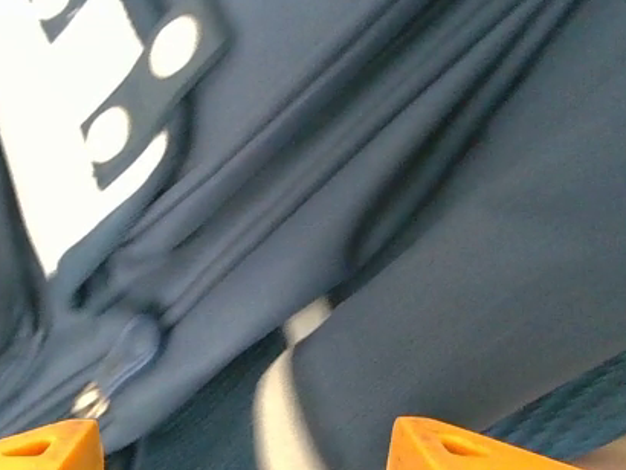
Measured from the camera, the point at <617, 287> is 0.112m away.
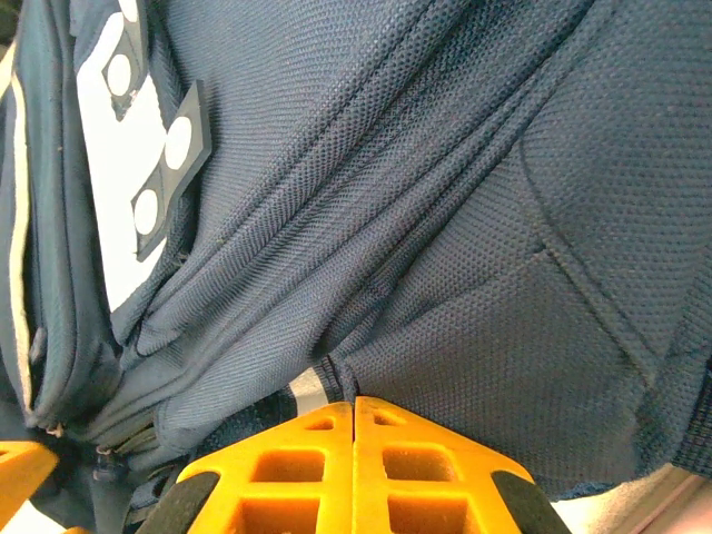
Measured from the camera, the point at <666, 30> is 0.057m away.
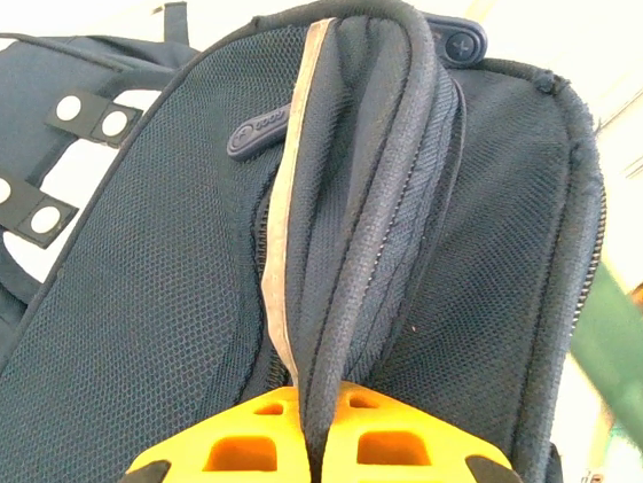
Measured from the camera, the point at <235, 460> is 0.072m away.
